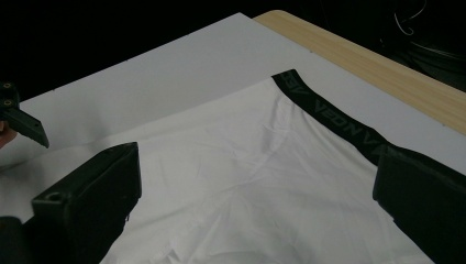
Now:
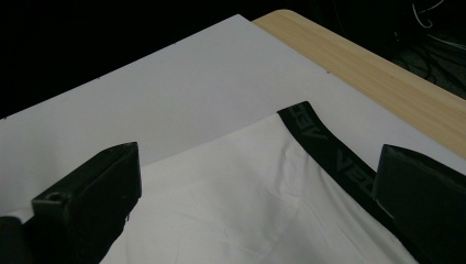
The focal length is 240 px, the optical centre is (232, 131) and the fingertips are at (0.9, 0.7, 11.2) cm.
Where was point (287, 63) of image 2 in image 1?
[279, 45]
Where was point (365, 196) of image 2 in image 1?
[335, 125]
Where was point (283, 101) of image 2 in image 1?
[276, 70]
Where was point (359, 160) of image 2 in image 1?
[331, 105]
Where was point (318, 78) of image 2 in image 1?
[303, 55]
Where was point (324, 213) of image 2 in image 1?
[305, 138]
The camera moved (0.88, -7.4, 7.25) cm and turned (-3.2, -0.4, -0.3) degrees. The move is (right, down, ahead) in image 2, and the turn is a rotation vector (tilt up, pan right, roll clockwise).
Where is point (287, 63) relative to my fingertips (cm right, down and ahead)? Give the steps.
In image 1: (279, 45)
Lens distortion: small
Corrected for the turn = (279, 45) rotated by (3.2, 0.4, 0.3) degrees = (282, 30)
Shift in y = 30 − 63 = -33 px
Pixels from centre = 30 − 131 = -101 px
Depth = (focal length × move down − pixels from centre × move ahead) ÷ shift = (240 × (-7.4) − (-101) × 7.25) ÷ (-33) = (-1776 − (-732.25)) ÷ (-33) = -1043.75 ÷ (-33) = 31.6 cm
Right of the camera = (x − centre x) × depth ÷ focal length = (287 − 232) × 31.6 ÷ 240 = 7.2 cm
Down from the camera = (y − centre y) × depth ÷ focal length = (63 − 131) × 31.6 ÷ 240 = -9.0 cm
Offset = (right, down, depth) − fingertips = (7.2, -9.0, 31.6) − (0.9, 0.7, 11.2) = (6.3, -9.7, 20.4) cm
Between the fingers? no
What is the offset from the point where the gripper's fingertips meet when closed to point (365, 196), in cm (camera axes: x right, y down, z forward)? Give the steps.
In image 1: (335, 125)
Lens distortion: small
Corrected for the turn = (335, 125) rotated by (3.2, 0.4, 0.3) degrees = (337, 112)
Shift in y = 112 − 196 = -84 px
Pixels from centre = 112 − 131 = -19 px
Depth = (focal length × move down − pixels from centre × move ahead) ÷ shift = (240 × (-7.4) − (-19) × 7.25) ÷ (-84) = (-1776 − (-137.75)) ÷ (-84) = -1638.25 ÷ (-84) = 19.5 cm
Right of the camera = (x − centre x) × depth ÷ focal length = (365 − 232) × 19.5 ÷ 240 = 10.8 cm
Down from the camera = (y − centre y) × depth ÷ focal length = (196 − 131) × 19.5 ÷ 240 = 5.3 cm
Offset = (right, down, depth) − fingertips = (10.8, 5.3, 19.5) − (0.9, 0.7, 11.2) = (9.9, 4.6, 8.3) cm
Between the fingers? no
